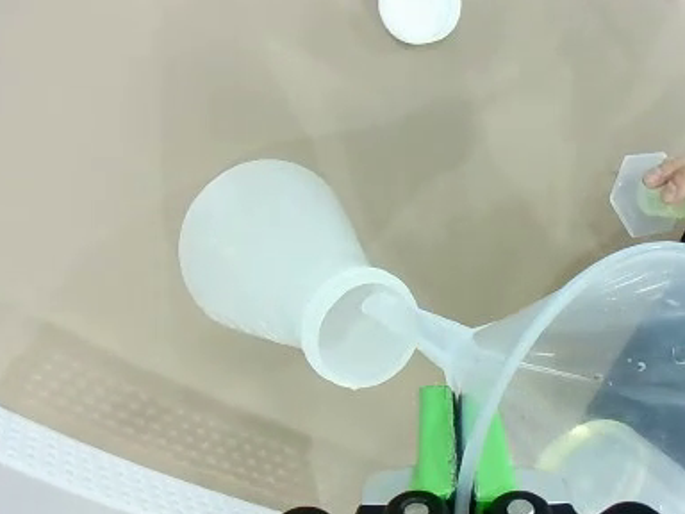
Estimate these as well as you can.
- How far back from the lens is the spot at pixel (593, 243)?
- Approx. 491 millimeters.
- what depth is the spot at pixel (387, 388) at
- Approx. 450 millimeters.
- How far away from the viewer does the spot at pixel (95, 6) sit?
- Approx. 329 millimeters.
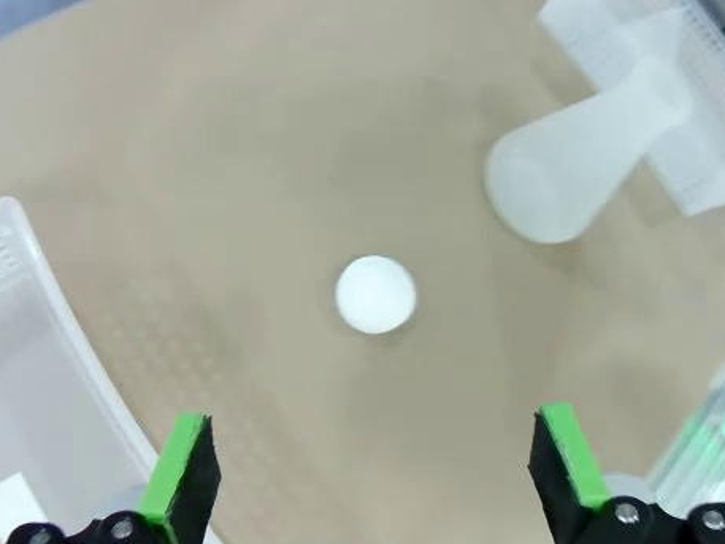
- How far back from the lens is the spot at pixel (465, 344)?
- Approx. 410 millimeters.
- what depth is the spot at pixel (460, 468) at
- Approx. 380 millimeters.
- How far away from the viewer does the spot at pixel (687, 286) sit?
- Approx. 508 millimeters.
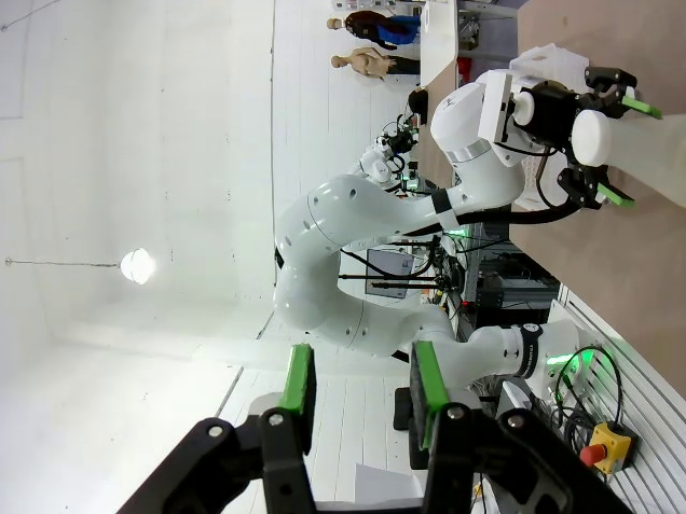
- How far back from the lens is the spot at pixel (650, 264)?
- Approx. 388 millimeters.
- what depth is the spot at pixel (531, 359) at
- Approx. 765 millimeters.
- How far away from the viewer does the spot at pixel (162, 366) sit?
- Approx. 3313 millimeters.
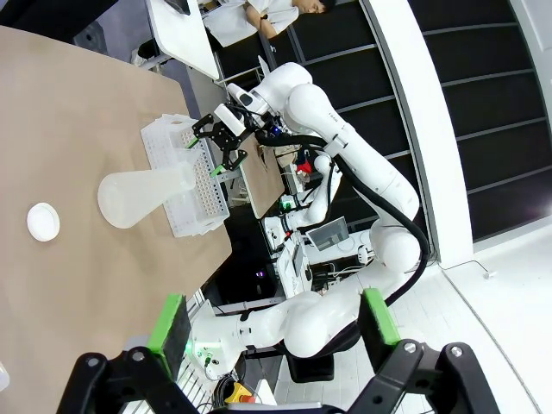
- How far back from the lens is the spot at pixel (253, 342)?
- Approx. 823 millimeters.
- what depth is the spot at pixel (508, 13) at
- Approx. 3209 millimeters.
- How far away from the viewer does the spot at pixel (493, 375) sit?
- Approx. 1936 millimeters.
